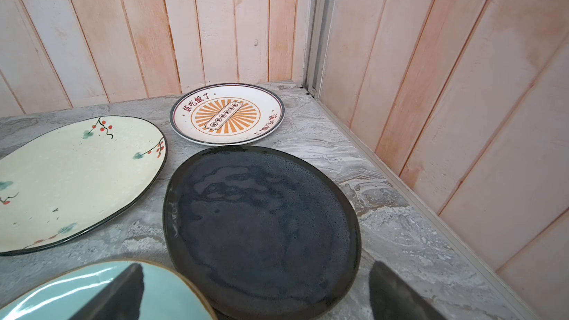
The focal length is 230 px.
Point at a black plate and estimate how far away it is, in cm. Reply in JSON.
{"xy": [259, 231], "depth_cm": 22.1}
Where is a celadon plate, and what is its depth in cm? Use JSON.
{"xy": [170, 313], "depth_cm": 16.0}
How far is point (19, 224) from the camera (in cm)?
22.3
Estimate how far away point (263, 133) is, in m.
0.336
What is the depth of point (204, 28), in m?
0.430
